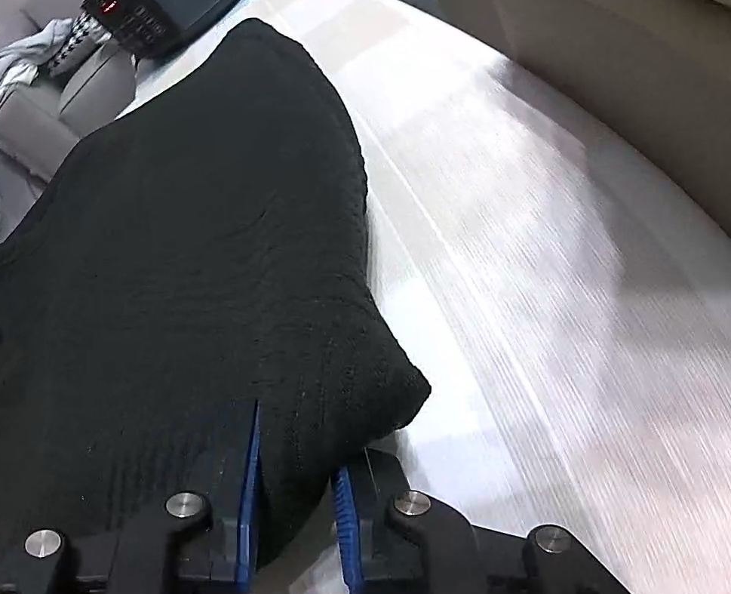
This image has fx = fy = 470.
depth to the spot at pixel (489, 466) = 0.131m.
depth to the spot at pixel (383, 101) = 0.234m.
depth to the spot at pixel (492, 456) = 0.132m.
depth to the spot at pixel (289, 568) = 0.134m.
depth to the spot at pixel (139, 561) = 0.060m.
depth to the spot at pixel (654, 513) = 0.102m.
